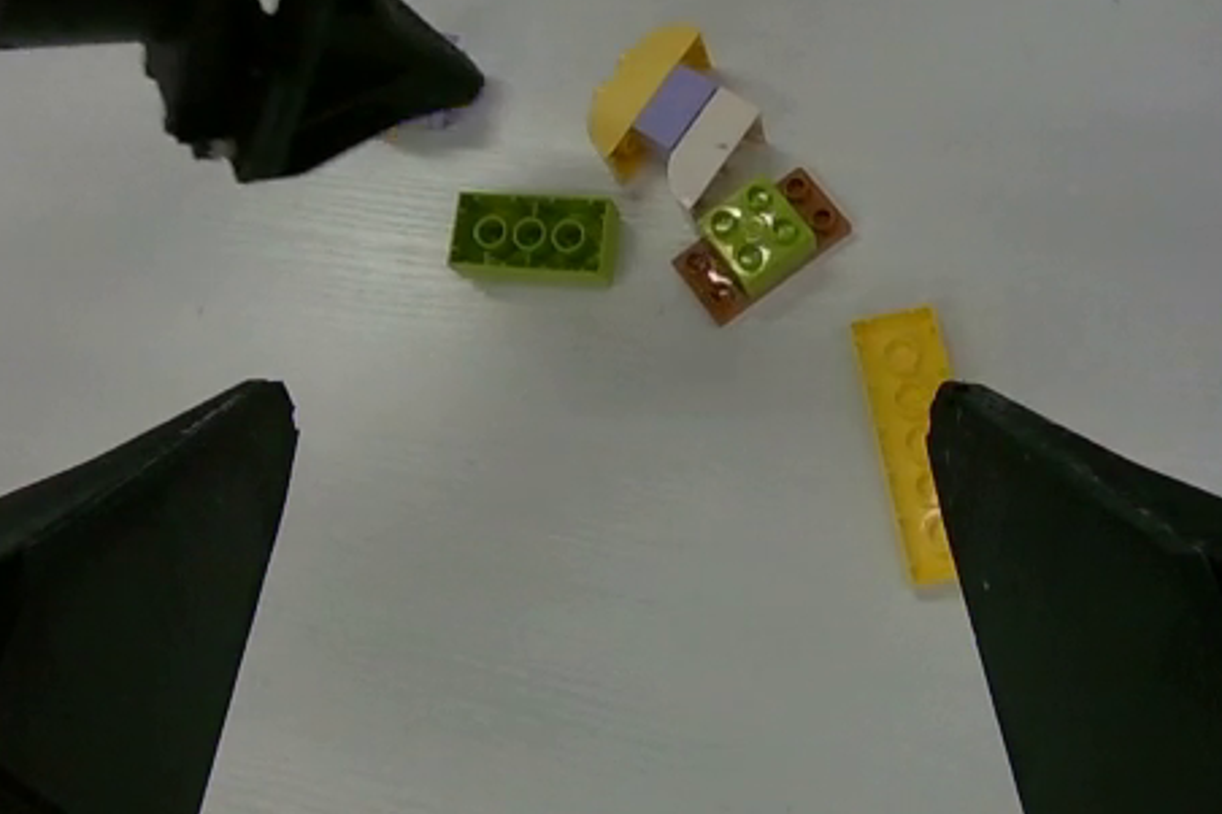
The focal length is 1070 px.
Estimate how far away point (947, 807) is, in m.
0.348
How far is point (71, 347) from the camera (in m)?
0.474
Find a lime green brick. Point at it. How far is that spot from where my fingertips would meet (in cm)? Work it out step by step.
Where the fingertips would meet: pixel (604, 404), depth ≈ 14.9 cm
Lime green brick: pixel (533, 239), depth ≈ 42.8 cm
Ahead = object depth − fingertip depth = 42.8 − 14.9 = 27.9 cm
Right of the fingertips ≈ -2.8 cm
Down from the fingertips ≈ -2.7 cm
Distance = √(ahead² + right² + down²) = √(27.9² + (-2.8)² + (-2.7)²) = 28.2 cm
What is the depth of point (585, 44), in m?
0.461
